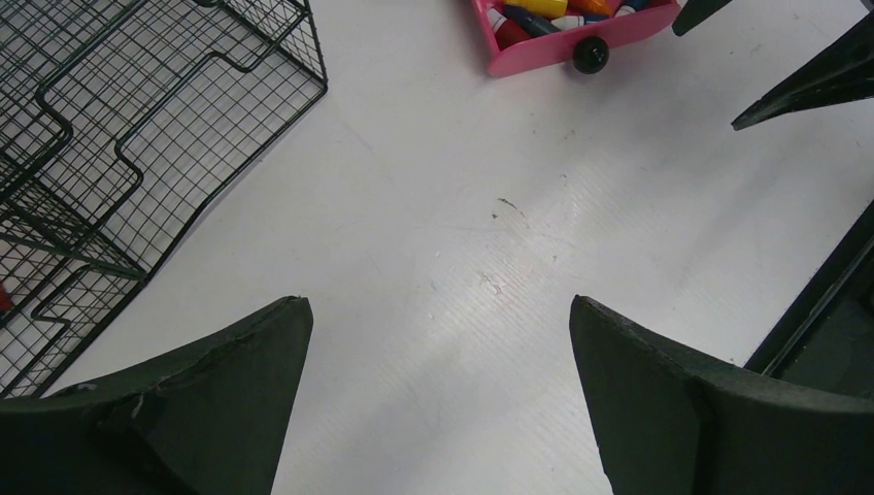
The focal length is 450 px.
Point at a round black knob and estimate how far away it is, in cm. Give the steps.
Position in the image: (590, 51)
Endpoints: (591, 36), (591, 73)
Size in pixels = 73 − 36 = 37 px
True size ≈ 3.0 cm
Depth = focal length × true size ÷ size in pixels = 450 × 3.0 ÷ 37 = 36.5 cm
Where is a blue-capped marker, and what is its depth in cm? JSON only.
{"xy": [535, 25], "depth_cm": 38.6}
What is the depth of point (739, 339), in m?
0.367
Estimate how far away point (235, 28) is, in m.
0.396
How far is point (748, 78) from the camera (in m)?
0.417
